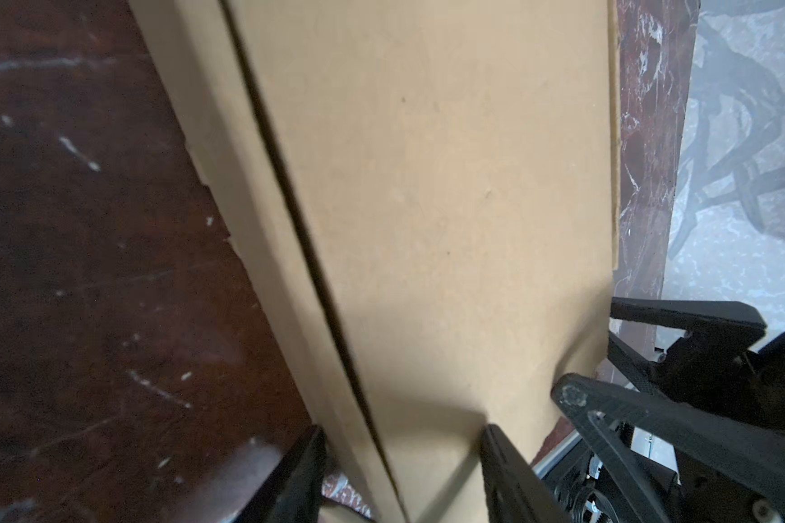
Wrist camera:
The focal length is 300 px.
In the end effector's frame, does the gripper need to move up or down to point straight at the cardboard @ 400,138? up
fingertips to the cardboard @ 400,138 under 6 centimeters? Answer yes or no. no
